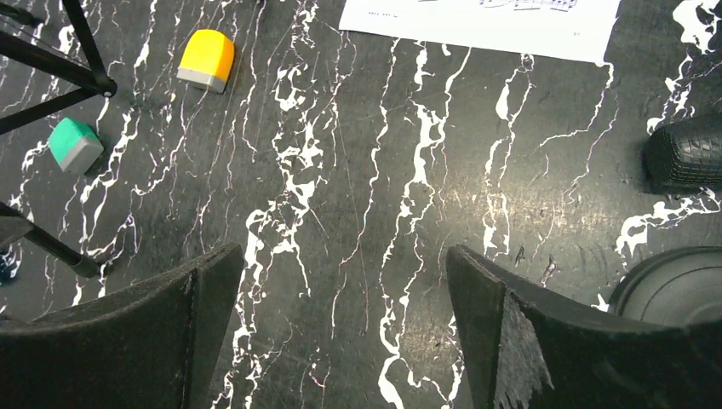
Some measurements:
<question>Would a gripper starting at the right edge of the image have less or more risk of hitting the small yellow block located at (206, 61) than one at the left edge?</question>
<answer>less</answer>
<question>Calling sorted(objects, key=lambda o: o.y) on pixel coordinates with y pointing down, which is last, the teal block located at (76, 146) or the small yellow block located at (206, 61)?</question>
<answer>the teal block</answer>
<question>Is the small yellow block located at (206, 61) in the direction the gripper goes when it moves left in the camera image?</question>
<answer>yes</answer>
<question>To drag a selection box from the center of the teal block located at (76, 146) to the center of the small yellow block located at (206, 61) in top-origin pixel coordinates, would the y displacement be negative or positive?</question>
<answer>negative</answer>
